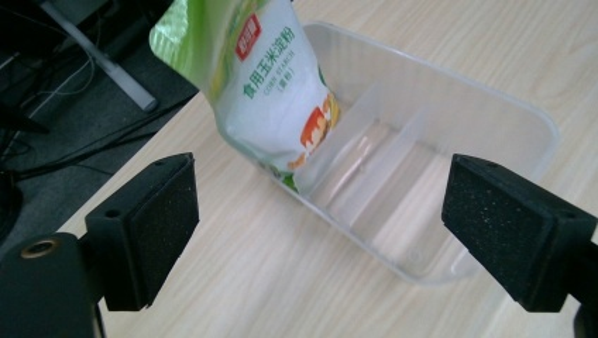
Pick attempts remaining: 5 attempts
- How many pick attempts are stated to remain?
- 5 attempts
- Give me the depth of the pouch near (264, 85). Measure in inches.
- ~9.5 inches
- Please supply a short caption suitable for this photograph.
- Food package in a translucent divided container
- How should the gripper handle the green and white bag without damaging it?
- It should grasp the bag gently but securely, as the flexible packaging could tear or spill its contents if squeezed too hard.
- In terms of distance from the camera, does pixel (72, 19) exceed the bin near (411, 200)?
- yes
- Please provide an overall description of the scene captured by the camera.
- A translucent plastic container with dividers rests on a light wood-grain surface, with a green and white food package standing at one end of it. Black gripper fingers are visible at the left and right edges. A dark floor with cables can be seen in the upper left.
